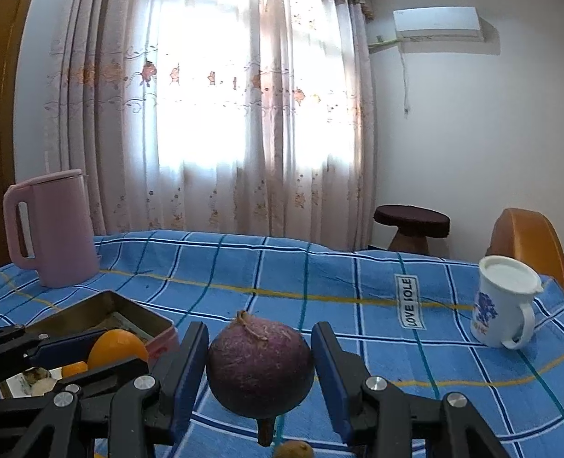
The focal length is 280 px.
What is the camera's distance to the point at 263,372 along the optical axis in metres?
0.094

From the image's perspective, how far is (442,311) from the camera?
0.354 meters

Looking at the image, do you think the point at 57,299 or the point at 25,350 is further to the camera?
the point at 57,299

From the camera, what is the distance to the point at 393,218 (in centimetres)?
192.6

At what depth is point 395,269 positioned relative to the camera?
40.3cm

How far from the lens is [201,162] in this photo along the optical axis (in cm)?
130.9

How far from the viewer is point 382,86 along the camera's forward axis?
228.1cm

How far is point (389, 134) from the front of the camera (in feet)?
7.737

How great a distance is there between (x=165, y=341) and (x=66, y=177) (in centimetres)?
37.2

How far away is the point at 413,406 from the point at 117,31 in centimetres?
137.8

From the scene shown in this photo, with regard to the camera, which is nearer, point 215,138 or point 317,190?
point 215,138

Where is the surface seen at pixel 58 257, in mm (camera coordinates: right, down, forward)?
(-410, 44, 399)

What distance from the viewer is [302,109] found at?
1727 millimetres

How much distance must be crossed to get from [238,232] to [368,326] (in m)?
1.272

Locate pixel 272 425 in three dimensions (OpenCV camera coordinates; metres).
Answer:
(-0.003, 0.092, 0.110)

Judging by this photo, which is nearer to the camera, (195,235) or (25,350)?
(25,350)

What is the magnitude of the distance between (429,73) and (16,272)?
2.847 metres

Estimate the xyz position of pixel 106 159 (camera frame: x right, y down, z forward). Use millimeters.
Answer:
(-697, -298, 956)

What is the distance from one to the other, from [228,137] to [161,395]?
1.437 meters

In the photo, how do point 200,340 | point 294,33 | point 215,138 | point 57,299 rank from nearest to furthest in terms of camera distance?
1. point 200,340
2. point 57,299
3. point 215,138
4. point 294,33

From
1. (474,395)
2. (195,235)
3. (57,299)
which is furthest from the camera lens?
(195,235)

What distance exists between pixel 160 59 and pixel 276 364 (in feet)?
4.359

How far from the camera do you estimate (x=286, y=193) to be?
1.719 meters
